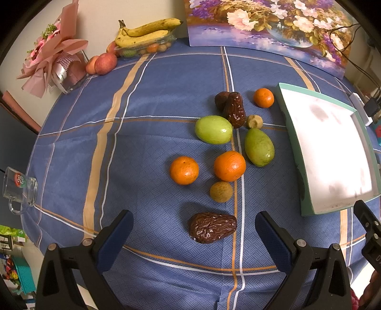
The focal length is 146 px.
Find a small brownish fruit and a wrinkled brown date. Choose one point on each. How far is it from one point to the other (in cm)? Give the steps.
Small brownish fruit: at (221, 191), depth ≈ 16.1 cm
Wrinkled brown date: at (212, 228), depth ≈ 14.4 cm
Difference across the image ≈ 3.8 cm
Depth difference = 16.1 − 14.4 = 1.7 cm
Distance = √(difference across the image² + depth difference²) = √(3.8² + 1.7²) = 4.2 cm
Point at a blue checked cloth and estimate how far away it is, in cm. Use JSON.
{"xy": [155, 100], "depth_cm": 24.5}
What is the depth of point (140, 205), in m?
0.184
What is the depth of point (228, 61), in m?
0.271
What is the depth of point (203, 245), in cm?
15.9
